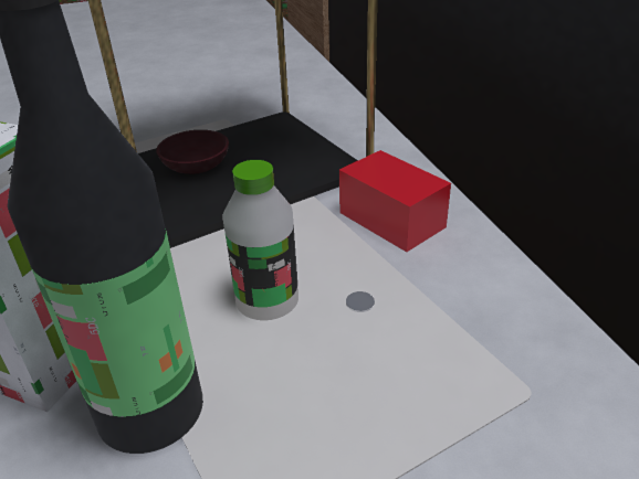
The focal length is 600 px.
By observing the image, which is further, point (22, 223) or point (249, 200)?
point (249, 200)

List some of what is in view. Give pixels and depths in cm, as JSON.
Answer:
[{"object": "bowl", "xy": [192, 150], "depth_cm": 71.8}, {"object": "coin", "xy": [359, 301], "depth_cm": 51.7}, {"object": "bottle", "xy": [92, 230], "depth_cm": 30.0}]

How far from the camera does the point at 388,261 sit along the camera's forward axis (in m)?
0.567

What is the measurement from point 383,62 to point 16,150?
109.1 cm

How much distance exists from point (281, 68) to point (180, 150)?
175mm

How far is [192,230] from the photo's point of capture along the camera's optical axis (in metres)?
0.597

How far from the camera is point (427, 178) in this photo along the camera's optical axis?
58.4 cm

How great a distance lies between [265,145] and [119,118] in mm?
262

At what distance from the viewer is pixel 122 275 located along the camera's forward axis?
32.2 centimetres

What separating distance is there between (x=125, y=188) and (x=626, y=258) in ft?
2.086

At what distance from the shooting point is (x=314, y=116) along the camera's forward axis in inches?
32.56

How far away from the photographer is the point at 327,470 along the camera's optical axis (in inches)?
15.42

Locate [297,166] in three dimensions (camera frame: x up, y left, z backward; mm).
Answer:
(85, 25, -693)

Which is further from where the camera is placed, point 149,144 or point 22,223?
point 149,144

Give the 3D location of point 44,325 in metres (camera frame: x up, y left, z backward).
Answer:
(-0.059, 0.190, -0.417)

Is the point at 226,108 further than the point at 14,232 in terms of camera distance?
Yes

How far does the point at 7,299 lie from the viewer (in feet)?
1.253

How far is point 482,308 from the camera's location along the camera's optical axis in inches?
20.13
